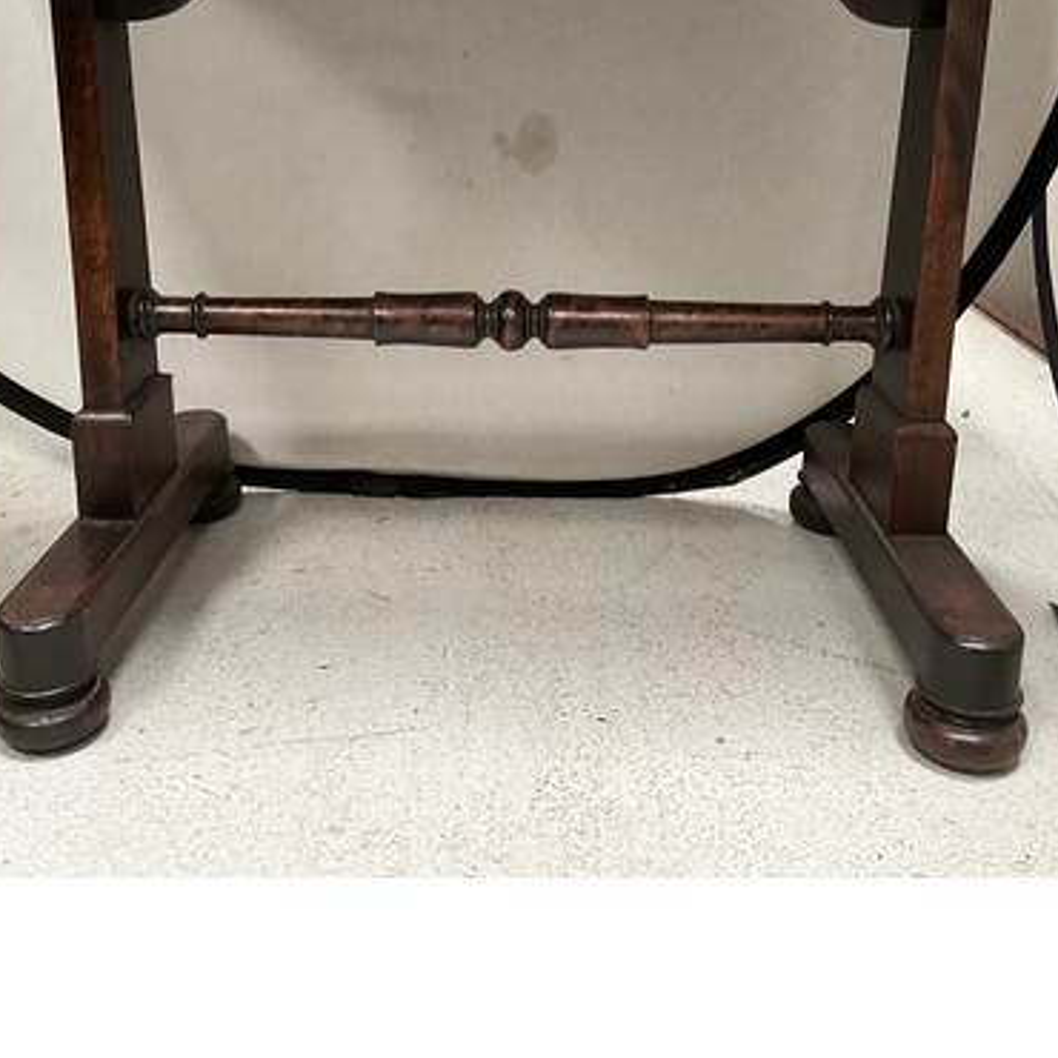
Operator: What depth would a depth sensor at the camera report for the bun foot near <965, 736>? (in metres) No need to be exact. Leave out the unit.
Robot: 1.4
